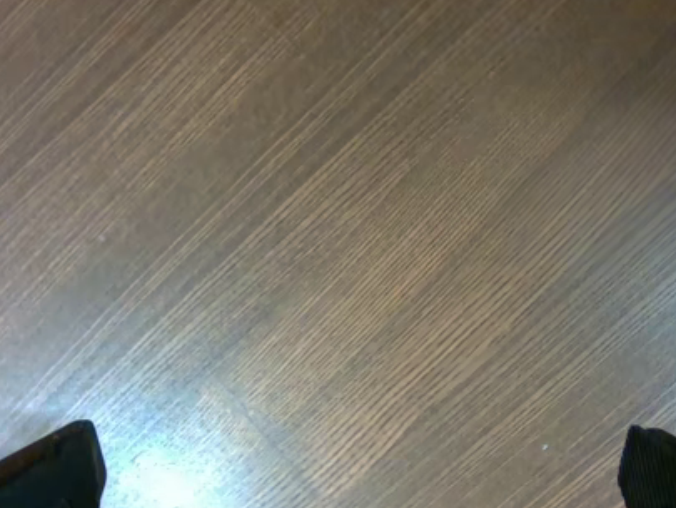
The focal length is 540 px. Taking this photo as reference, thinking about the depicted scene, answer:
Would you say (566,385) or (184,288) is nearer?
(566,385)

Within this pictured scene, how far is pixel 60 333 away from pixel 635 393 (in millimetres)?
331

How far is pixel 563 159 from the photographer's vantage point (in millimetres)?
287

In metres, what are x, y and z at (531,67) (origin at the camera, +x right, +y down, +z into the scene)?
(0.107, -0.102, 0.289)

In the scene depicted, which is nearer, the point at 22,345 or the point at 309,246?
the point at 309,246

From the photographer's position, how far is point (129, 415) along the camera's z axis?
328mm

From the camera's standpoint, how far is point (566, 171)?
0.942 feet

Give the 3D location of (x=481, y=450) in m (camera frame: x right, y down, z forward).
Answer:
(0.080, 0.109, 0.297)

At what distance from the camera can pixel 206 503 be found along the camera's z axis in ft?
1.056

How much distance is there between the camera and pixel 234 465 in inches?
12.55

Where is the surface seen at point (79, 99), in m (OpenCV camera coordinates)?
(-0.152, -0.091, 0.328)

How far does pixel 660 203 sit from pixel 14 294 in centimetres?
37.6

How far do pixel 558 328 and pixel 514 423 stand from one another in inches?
2.28

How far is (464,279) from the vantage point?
0.297m

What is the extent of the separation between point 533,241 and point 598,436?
0.113 meters

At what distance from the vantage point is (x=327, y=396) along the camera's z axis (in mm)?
310

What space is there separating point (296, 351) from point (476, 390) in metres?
0.104

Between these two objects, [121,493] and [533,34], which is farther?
[121,493]

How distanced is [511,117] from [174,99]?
19.2 centimetres

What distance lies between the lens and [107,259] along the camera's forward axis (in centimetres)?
32.8

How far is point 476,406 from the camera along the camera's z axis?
297 millimetres
